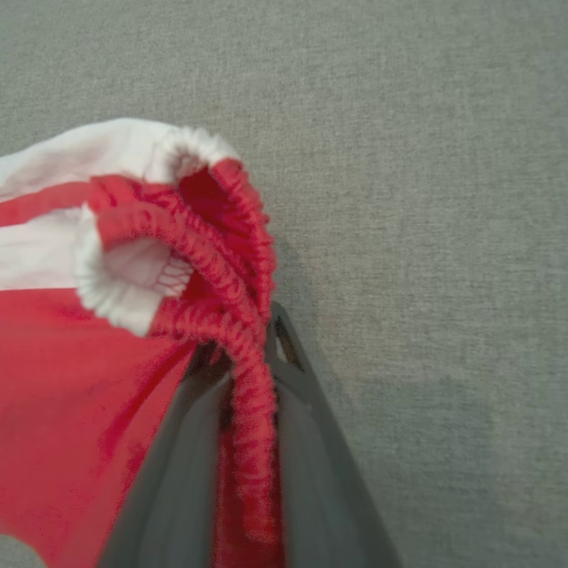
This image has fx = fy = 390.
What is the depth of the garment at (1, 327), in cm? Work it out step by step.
Actual size ≈ 15.3 cm
Edges: (0, 158), (4, 533)
Size in the image = √((4 − 0)² + (533 − 158)²) = 375 px
Depth = focal length × actual size ÷ size in the image = 390 × 15.3 ÷ 375 = 15.9 cm
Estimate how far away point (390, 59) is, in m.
0.157
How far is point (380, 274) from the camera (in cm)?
13.8
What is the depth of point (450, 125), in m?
0.144
